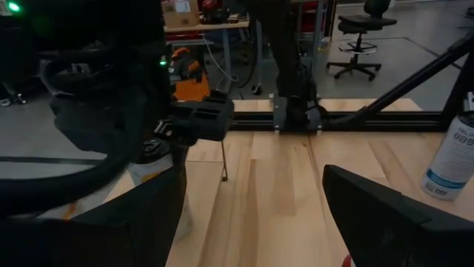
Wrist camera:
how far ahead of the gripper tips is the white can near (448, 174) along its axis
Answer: Looks like 252 mm.
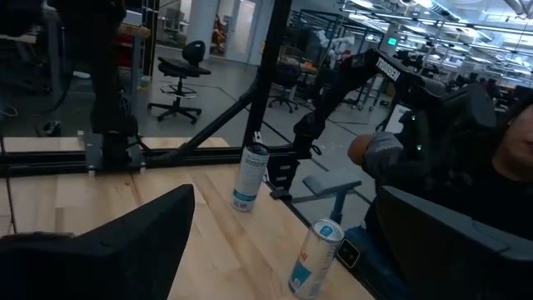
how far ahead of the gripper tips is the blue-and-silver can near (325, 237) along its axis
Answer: Looks like 243 mm.
